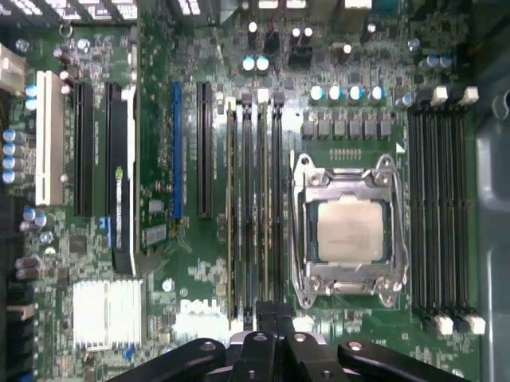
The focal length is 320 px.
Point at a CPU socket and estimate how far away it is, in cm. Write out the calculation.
Pixel: (347, 243)
Endpoints: (349, 168), (349, 294)
Size in the image = 294 - 168 = 126 px
Real size ≈ 8.4 cm
Distance = focal length · real size / size in the image = 320 · 8.4 / 126 = 21.3 cm
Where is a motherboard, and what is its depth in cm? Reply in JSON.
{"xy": [269, 153], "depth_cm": 21.4}
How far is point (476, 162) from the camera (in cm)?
21.6
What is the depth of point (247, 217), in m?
0.211
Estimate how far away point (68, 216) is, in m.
0.212
